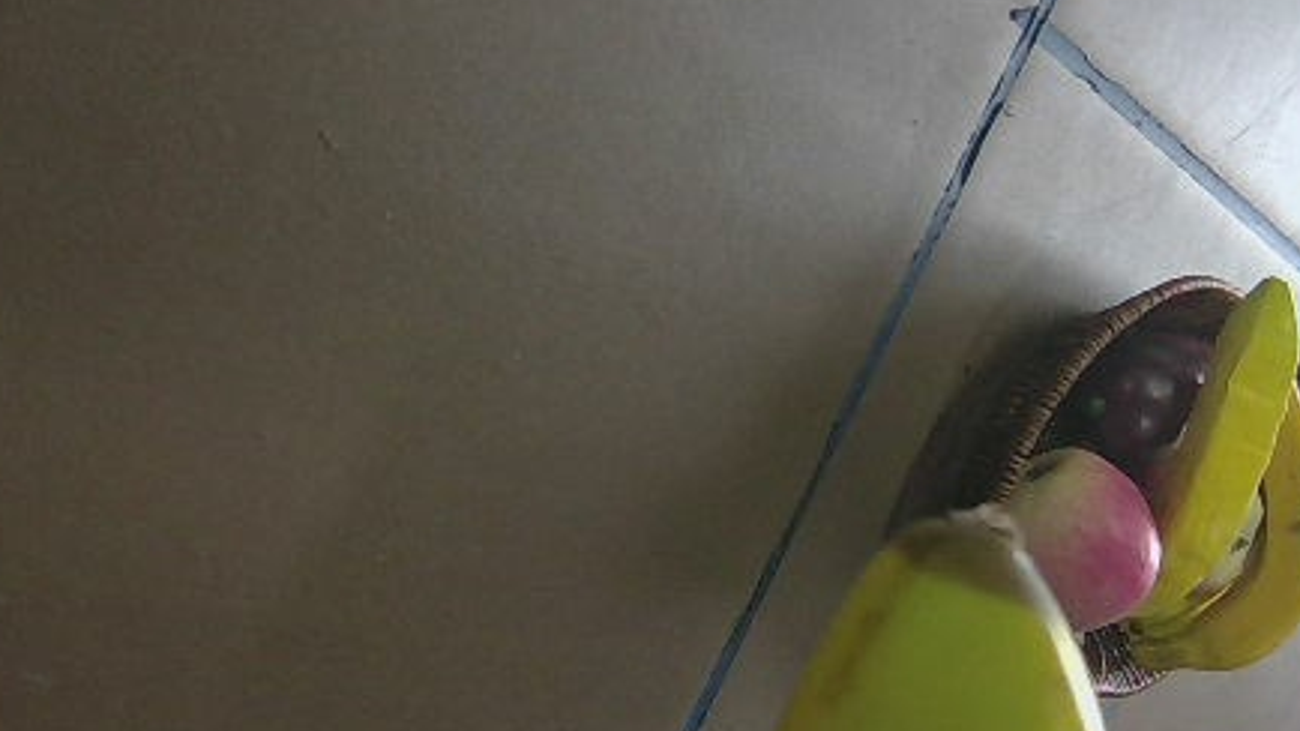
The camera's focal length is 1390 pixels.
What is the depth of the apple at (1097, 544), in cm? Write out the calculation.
Real size: about 7.9 cm
Edge pixels: (1046, 454), (1135, 610)
Apparent size = sqrt((1135 - 1046)^2 + (610 - 454)^2) = 180 px
Distance from the camera = focal length * real size / apparent size = 1390 * 7.9 / 180 = 61.0 cm
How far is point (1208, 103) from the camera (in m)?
0.705
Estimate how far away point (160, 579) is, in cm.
41.1
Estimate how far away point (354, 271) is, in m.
0.418
